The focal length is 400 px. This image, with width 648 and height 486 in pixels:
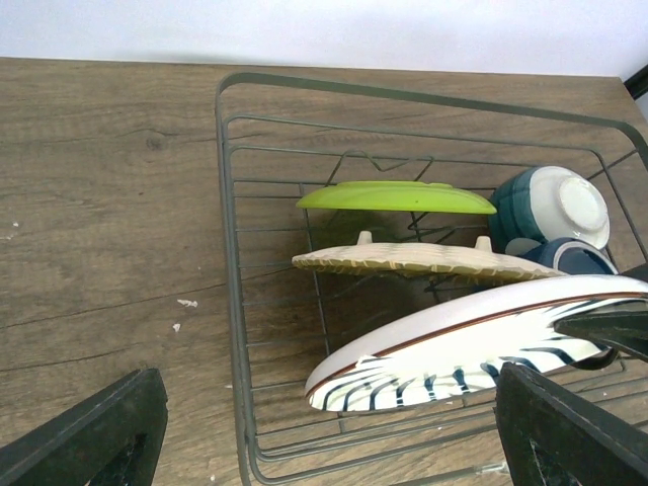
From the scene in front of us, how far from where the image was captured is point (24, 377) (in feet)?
0.824

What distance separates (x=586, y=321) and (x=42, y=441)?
0.732ft

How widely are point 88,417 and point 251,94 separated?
377 mm

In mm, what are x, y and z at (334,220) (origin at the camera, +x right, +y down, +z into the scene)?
(6, -24, 370)

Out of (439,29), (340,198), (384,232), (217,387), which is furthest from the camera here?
(439,29)

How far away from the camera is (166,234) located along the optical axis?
0.316m

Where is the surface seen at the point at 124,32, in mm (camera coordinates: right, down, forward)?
(-176, -184, 337)

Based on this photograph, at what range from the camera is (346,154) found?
397 millimetres

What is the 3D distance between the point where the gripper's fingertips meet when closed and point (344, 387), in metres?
0.114

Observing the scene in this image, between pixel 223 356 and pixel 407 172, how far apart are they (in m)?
0.263

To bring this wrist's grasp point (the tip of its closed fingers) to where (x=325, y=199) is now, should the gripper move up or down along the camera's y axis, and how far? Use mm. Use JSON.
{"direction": "up", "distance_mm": 65}

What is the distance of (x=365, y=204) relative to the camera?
0.813ft

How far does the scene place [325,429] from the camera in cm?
29.9

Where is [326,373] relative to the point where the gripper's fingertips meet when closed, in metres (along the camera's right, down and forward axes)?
(-0.001, 0.026, 0.095)

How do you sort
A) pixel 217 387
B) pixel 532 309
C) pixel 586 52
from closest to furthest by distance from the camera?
pixel 532 309 → pixel 217 387 → pixel 586 52

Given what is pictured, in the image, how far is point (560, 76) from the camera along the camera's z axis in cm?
60.0

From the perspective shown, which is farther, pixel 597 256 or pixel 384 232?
pixel 384 232

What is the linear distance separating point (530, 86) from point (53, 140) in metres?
0.585

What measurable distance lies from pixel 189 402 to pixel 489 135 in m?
0.444

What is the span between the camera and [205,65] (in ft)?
1.286

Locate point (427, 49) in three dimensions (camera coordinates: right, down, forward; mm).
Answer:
(117, -232, 464)

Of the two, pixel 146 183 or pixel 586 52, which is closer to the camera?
pixel 146 183

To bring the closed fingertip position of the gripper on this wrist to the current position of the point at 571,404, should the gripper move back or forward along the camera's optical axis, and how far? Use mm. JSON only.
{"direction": "back", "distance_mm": 25}

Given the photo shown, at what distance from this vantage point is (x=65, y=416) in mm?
68

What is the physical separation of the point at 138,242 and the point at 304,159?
0.169 meters

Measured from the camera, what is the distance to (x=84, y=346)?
0.268 meters

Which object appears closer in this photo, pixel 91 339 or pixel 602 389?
pixel 91 339
